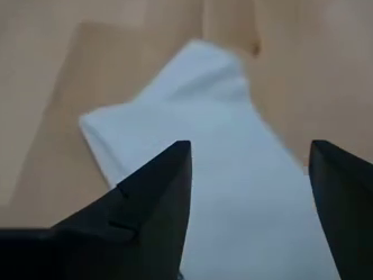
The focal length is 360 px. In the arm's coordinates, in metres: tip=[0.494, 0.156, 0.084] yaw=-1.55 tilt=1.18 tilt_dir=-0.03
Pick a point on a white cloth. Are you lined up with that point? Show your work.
White cloth: pixel (225, 168)
Going straight down, the gripper lands at: (212, 267)
Error right in the picture ≈ 0.005 m
Error up in the picture ≈ 0.049 m
Picture right, in the arm's axes = (cos(yaw), sin(yaw)) = (cos(-1.55), sin(-1.55)) = (0.021, -1.000)
Picture up, in the arm's axes = (-sin(yaw), cos(yaw)) = (1.000, 0.021)
Move = error right · picture right + error up · picture up = 0.005 · (0.021, -1.000) + 0.049 · (1.000, 0.021) = (0.049, -0.004) m
Target = tip + move = (0.494, 0.156) + (0.049, -0.004) = (0.543, 0.152) m
Distance to move = √(0.049² + (-0.004)²) = 0.049 m
Lined up (within 0.02 m)? 0.049 ≥ 0.02, so no
